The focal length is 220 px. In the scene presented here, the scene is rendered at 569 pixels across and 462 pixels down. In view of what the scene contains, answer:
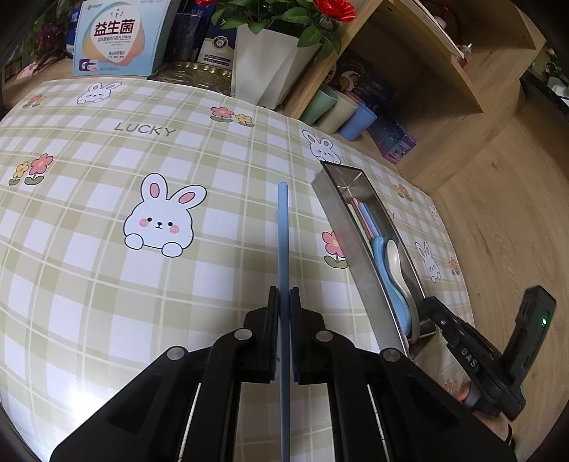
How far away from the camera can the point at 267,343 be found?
0.074 m

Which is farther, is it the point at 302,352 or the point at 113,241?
the point at 113,241

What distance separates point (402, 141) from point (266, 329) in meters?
0.693

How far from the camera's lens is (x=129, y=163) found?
0.196 meters

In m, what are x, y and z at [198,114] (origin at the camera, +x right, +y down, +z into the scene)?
(-0.134, -0.194, 0.291)

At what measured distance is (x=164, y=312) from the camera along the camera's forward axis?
5.85 inches

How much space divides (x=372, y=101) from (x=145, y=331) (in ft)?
2.748

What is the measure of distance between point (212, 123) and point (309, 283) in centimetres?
27.0

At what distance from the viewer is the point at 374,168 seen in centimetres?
47.2

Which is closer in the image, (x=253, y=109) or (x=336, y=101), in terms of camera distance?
(x=253, y=109)

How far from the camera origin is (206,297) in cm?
17.1

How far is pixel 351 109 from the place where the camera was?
447 millimetres

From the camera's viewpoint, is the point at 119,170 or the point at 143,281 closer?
the point at 143,281

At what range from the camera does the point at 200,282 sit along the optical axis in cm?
17.6

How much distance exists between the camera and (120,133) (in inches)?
8.15

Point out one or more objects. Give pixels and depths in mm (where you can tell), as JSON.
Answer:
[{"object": "blue box", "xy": [114, 39]}, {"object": "blue chopstick", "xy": [283, 231], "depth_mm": 148}, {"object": "steel utensil tray", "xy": [350, 242], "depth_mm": 255}, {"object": "white flower pot", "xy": [263, 68], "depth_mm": 322}]

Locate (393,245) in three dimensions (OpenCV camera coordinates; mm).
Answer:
(154, 13, 276)

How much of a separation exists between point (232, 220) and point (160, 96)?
0.929 ft
